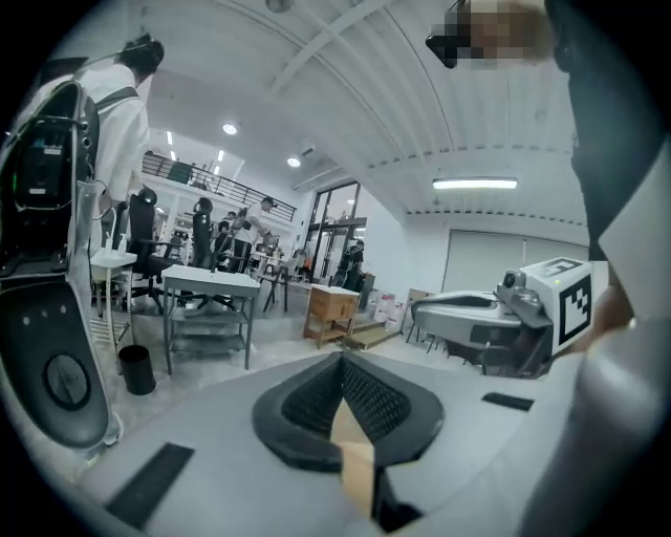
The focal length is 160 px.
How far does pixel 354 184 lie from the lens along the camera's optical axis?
212.18 inches

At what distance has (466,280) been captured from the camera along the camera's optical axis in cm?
292.0

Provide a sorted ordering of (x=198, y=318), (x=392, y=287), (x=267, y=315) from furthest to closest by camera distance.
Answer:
(x=392, y=287), (x=267, y=315), (x=198, y=318)

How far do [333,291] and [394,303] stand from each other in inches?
63.67

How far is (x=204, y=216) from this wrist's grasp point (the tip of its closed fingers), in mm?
1757

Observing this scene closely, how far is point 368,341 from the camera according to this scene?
216.1 centimetres

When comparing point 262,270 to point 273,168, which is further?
point 273,168

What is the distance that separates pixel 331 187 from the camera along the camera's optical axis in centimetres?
604.0

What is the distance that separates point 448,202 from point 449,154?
1454 mm

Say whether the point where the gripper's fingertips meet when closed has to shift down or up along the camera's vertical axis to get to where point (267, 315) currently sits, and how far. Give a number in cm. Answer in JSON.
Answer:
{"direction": "down", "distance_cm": 51.6}

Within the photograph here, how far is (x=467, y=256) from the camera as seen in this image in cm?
296.2

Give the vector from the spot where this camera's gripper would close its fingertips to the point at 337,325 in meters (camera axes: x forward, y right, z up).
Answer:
(2.339, 0.002, -0.851)

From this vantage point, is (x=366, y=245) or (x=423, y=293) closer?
(x=423, y=293)

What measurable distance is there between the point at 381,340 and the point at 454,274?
2.320 metres

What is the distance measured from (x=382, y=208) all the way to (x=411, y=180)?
1.916 metres

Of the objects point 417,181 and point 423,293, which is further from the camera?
point 423,293

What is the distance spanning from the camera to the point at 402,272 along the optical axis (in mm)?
3791

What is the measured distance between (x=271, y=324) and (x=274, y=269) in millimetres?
952

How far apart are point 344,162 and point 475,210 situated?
2934 millimetres

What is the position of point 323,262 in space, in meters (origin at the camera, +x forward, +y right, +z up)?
(5.805, -0.480, 0.243)

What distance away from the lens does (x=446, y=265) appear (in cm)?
319.6

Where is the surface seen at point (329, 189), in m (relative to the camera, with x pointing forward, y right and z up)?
(6.137, -0.277, 3.322)

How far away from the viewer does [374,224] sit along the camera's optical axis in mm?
4456

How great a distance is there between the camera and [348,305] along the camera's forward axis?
84.12 inches

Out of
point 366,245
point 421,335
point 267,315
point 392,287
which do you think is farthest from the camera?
point 366,245

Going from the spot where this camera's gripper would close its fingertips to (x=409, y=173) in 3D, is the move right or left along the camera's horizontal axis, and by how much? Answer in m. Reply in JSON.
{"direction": "right", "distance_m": 1.213}

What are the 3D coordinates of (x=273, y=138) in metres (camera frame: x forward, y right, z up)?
(4.391, -2.214, 4.571)
